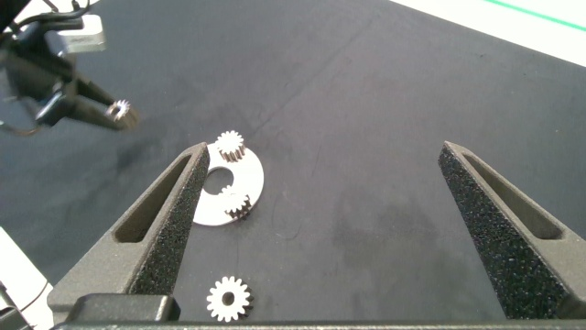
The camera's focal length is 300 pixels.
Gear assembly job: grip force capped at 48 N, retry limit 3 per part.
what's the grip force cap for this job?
The grip force is capped at 48 N.

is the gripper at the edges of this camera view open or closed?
It's open, with its two jaws spread well apart.

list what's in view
gears, pale ring-shaped base, robot arm, gripper jaws, dark tabletop

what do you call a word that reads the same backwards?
a palindrome

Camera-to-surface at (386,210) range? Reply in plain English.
Looks like 420 mm.

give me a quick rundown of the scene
We're looking at a dark work surface between two dark gripper jaws. A pale ring-shaped base has two gears on it, and another gear lies on the surface near the bottom. At the left, a second arm is holding a small gear above the surface.

